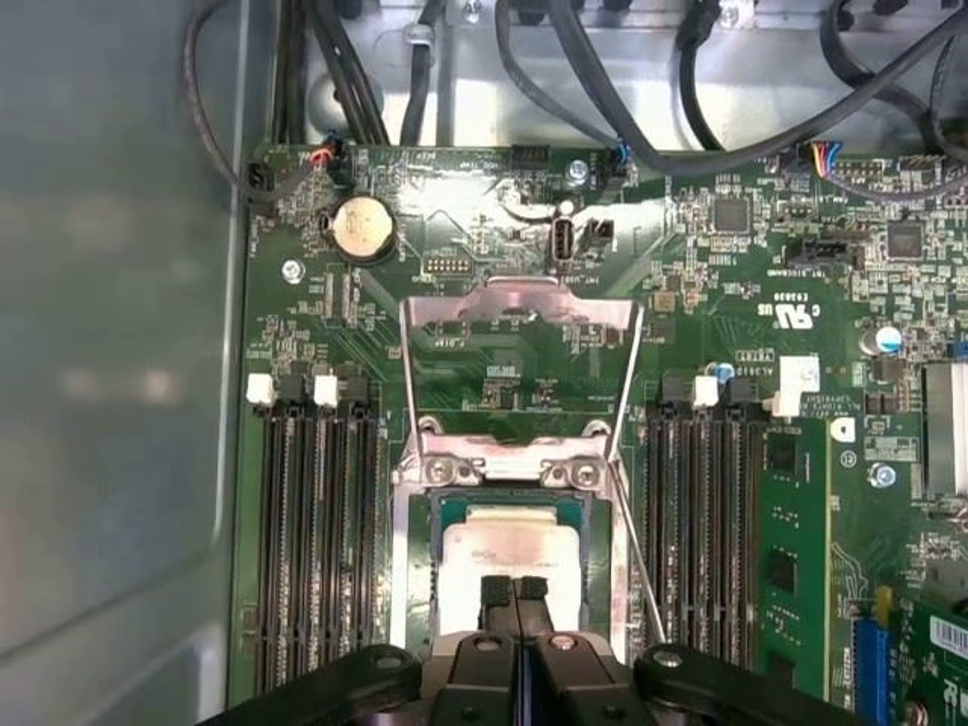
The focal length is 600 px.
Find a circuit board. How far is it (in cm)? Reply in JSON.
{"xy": [788, 499], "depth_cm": 17.4}
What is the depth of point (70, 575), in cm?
12.3
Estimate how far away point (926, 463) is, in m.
0.194
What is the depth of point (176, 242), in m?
0.162
